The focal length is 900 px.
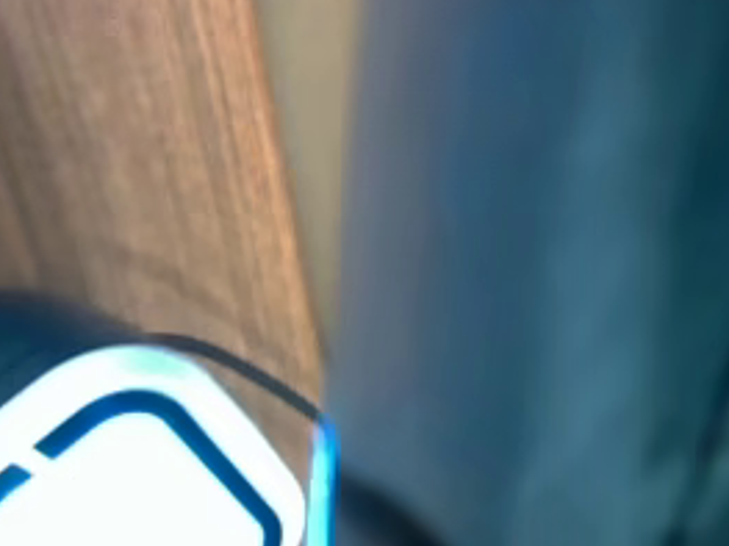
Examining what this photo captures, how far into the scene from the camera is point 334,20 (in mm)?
297

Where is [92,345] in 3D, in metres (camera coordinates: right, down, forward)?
(-0.053, 0.015, 0.188)

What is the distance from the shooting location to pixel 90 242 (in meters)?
0.282

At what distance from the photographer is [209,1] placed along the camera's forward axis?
0.991ft

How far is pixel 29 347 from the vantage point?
19.3 cm

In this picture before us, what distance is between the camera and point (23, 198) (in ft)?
0.870

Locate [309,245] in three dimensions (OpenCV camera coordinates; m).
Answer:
(-0.019, -0.010, 0.351)

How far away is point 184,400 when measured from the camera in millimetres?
197

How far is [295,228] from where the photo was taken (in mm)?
345

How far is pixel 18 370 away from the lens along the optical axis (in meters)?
0.187

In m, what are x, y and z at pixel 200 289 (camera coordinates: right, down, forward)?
(-0.053, 0.006, 0.317)

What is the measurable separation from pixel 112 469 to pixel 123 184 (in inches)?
4.58

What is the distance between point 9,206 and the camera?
26.2cm

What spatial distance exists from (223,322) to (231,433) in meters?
0.119

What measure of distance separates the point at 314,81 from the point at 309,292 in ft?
0.270
